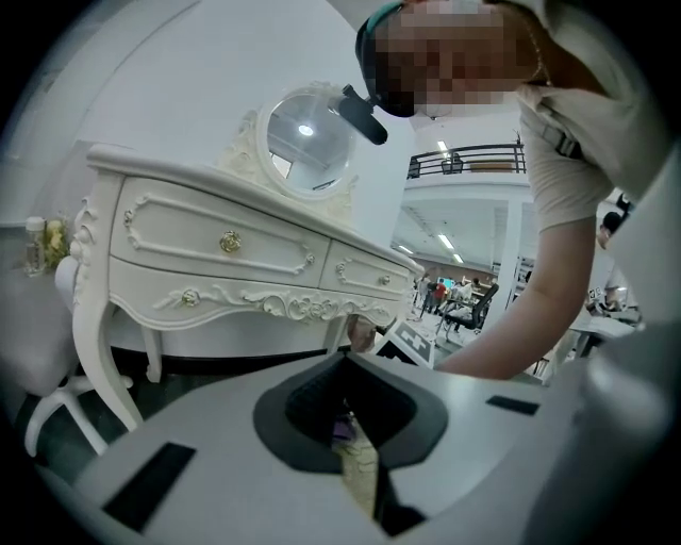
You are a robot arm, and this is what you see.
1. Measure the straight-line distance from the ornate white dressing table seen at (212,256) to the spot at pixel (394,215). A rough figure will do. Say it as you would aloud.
One hundred nineteen centimetres
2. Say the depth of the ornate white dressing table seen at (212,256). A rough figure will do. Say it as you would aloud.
Twenty centimetres
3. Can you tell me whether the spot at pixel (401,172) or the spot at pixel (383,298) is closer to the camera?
The spot at pixel (383,298)
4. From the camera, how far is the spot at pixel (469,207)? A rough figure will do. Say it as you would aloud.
Two hundred fifty-eight centimetres
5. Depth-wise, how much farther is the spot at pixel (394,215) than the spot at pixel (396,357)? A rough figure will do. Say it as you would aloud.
Ninety-nine centimetres
